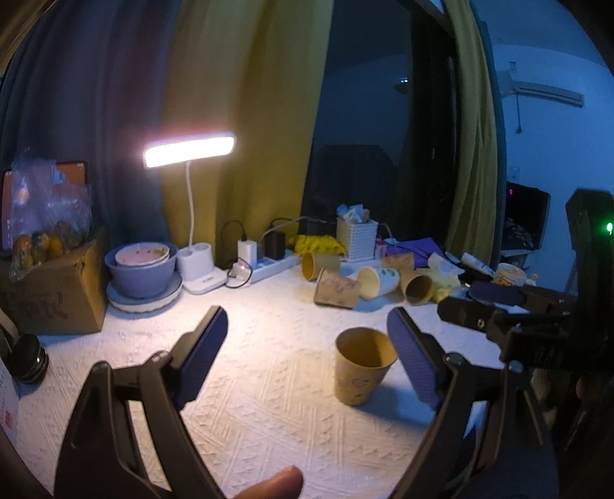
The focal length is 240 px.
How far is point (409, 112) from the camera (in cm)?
108.5
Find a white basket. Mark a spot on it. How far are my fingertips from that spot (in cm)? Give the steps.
Where the fingertips would meet: pixel (305, 310), depth ≈ 13.1 cm
White basket: pixel (359, 238), depth ≈ 66.0 cm
Ahead = object depth - fingertip depth = 66.0 - 13.1 = 52.9 cm
Right of the fingertips ≈ 15.1 cm
Down from the fingertips ≈ -6.5 cm
Straight-line distance = sqrt(ahead^2 + right^2 + down^2) = sqrt(52.9^2 + 15.1^2 + (-6.5)^2) = 55.4 cm
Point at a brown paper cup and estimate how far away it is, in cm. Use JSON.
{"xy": [365, 352], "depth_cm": 27.2}
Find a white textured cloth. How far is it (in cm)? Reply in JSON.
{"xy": [267, 411], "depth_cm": 22.4}
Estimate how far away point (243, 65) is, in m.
0.410
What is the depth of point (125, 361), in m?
0.236
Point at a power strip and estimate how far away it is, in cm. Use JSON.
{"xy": [267, 267], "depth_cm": 55.8}
